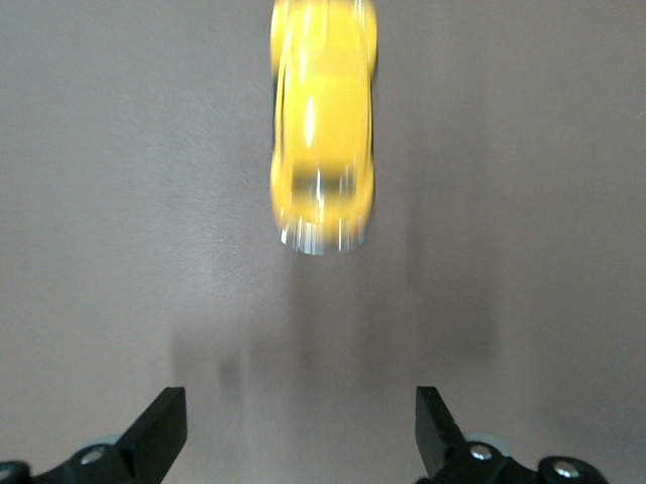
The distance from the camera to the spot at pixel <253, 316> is 18.9 centimeters.
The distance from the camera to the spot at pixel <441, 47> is 19.0 centimeters.
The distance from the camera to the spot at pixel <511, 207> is 19.5 centimeters.
